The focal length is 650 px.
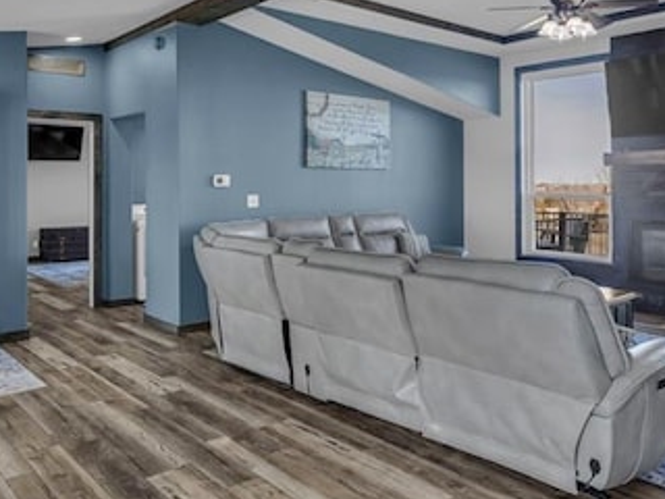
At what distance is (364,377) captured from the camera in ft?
12.1

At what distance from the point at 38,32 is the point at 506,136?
519cm

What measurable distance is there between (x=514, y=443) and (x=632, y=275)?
4451mm

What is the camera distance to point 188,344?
17.8 feet

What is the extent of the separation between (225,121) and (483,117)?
3.56 meters

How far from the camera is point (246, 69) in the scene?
19.5 feet

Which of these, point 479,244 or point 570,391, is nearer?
point 570,391

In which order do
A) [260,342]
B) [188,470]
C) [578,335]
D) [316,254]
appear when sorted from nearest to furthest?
1. [578,335]
2. [188,470]
3. [316,254]
4. [260,342]

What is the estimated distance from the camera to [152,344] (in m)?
5.46

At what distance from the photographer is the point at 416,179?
768 centimetres

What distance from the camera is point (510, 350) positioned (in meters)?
2.81

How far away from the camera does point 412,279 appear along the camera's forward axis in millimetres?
3117

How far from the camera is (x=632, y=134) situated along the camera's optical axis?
652 cm

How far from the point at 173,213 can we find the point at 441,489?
11.7 ft

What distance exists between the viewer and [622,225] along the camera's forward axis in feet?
22.1

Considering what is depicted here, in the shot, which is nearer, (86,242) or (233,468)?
(233,468)

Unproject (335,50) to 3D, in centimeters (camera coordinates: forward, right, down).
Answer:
(615, 3, -193)

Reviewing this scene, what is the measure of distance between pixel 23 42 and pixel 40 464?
3.73 metres

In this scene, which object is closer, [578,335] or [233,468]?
[578,335]

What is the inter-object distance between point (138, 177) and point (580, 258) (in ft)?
16.4

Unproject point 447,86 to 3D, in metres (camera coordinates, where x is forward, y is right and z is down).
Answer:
(7.15, 1.31, -1.85)

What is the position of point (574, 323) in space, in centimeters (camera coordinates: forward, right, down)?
(253, 94, 28)

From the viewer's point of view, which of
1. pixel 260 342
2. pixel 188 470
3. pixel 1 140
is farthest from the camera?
pixel 1 140
